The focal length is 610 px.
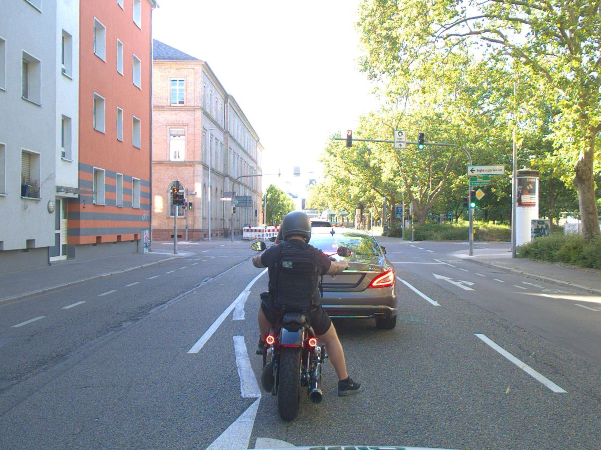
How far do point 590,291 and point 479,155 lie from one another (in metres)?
35.9

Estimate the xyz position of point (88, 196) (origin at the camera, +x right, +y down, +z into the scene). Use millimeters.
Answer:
(-7887, -1010, 22933)

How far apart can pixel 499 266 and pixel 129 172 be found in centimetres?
1664

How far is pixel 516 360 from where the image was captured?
688cm

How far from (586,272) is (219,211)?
140 ft

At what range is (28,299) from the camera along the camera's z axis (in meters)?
13.1

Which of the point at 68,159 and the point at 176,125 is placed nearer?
the point at 68,159

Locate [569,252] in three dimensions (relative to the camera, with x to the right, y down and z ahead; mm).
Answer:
(9415, 935, 20895)

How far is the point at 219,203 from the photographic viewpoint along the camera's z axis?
57.8m

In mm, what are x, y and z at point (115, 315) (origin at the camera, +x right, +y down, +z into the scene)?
(-3148, 1476, 10452)

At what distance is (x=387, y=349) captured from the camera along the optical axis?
294 inches

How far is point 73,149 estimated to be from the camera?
21644 mm

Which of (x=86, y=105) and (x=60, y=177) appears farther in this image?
(x=86, y=105)

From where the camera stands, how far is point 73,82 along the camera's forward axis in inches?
850

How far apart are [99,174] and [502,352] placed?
20733 mm

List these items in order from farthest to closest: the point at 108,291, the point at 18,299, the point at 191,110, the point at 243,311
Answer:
the point at 191,110, the point at 108,291, the point at 18,299, the point at 243,311

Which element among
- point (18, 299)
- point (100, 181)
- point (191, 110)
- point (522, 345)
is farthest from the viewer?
point (191, 110)

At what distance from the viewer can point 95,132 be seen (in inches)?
930

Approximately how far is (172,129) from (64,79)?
2797 centimetres

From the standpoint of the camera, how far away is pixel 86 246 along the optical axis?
76.2 ft

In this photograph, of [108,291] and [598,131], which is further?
[598,131]

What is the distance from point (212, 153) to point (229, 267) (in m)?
33.4

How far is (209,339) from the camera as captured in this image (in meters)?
8.19
